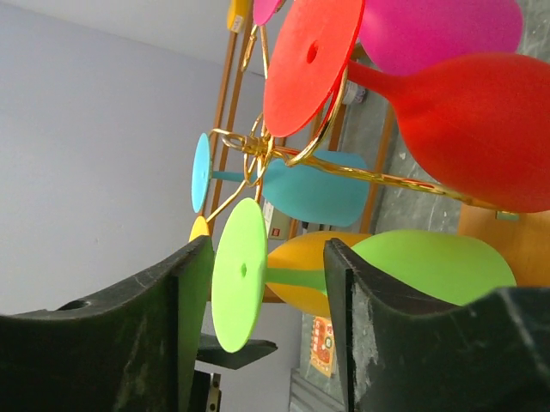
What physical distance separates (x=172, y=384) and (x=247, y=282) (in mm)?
72

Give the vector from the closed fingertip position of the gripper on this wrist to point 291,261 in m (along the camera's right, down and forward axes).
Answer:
(0.012, 0.031, 0.128)

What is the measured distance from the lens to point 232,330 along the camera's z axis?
6.40 inches

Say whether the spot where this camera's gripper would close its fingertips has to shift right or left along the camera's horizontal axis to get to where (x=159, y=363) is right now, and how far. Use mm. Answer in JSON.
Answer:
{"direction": "left", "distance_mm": 28}

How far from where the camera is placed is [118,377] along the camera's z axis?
65 millimetres

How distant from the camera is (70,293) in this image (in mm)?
652

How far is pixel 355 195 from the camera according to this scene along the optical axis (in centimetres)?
35.6

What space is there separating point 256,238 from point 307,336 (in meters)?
0.667

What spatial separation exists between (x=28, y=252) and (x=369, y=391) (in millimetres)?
748

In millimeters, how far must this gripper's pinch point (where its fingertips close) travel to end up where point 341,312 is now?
48

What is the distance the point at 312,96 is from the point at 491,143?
0.315 feet

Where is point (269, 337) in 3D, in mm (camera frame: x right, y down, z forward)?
(-28, 311, 780)

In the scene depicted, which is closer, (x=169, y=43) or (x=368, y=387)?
(x=368, y=387)

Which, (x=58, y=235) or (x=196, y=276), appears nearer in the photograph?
(x=196, y=276)

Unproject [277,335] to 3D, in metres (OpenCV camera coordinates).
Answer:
(-0.010, 0.307, 0.787)

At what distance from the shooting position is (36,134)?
0.662m

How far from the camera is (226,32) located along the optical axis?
2.348 ft

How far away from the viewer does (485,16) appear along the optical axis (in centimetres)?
21.9

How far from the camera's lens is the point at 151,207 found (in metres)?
0.726

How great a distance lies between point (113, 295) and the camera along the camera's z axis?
8.2 centimetres

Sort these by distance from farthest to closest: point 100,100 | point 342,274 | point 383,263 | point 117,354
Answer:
point 100,100, point 383,263, point 342,274, point 117,354

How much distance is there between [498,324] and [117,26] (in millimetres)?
867

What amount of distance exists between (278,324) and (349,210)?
1.687 feet

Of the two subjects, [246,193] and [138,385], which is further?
[246,193]

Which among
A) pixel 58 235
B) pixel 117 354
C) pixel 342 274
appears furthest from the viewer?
pixel 58 235

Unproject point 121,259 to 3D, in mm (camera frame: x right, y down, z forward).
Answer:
(-329, 115, 691)

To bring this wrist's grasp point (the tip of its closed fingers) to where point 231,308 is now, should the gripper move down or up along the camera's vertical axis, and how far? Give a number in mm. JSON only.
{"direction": "down", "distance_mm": 37}
